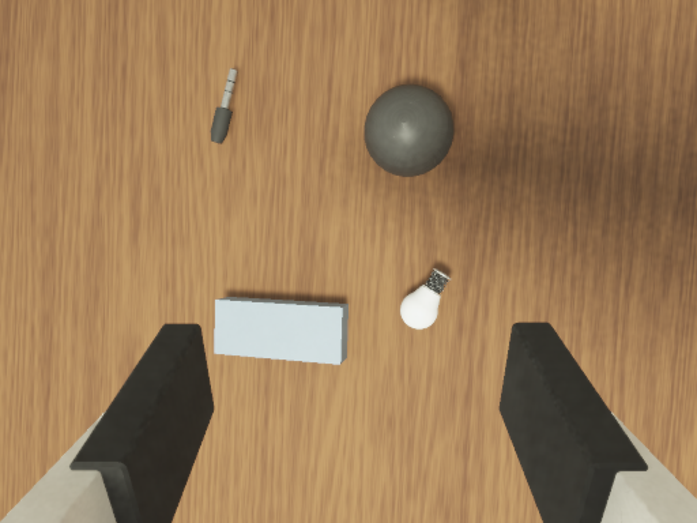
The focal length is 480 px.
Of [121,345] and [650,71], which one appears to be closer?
[650,71]

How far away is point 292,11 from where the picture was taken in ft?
1.137

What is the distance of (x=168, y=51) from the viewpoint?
369 mm

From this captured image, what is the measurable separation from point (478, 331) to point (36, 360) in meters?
0.364

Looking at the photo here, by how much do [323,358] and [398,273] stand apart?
0.079 meters

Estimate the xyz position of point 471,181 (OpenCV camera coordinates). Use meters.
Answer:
(0.084, -0.054, 0.324)

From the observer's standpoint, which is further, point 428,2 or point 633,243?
point 428,2

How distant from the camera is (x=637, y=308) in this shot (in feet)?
1.001

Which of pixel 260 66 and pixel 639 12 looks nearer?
pixel 639 12

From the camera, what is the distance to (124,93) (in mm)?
378

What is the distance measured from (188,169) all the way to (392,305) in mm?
188

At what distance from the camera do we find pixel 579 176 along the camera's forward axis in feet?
1.016

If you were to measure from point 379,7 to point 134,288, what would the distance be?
11.06 inches

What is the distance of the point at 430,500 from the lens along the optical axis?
1.108ft

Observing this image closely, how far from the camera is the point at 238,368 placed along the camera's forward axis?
36.6 cm

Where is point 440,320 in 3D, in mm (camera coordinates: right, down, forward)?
(64, 41, 332)

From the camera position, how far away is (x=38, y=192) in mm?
399

